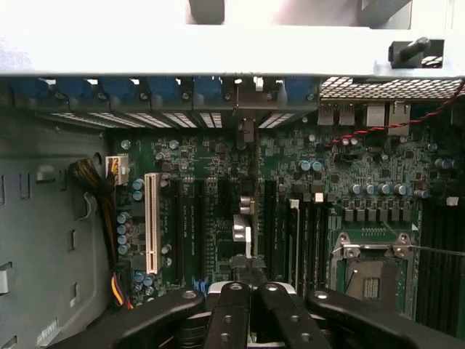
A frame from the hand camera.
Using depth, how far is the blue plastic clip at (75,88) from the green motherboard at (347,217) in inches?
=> 8.8 in
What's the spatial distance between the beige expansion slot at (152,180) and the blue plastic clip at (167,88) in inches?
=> 4.8 in
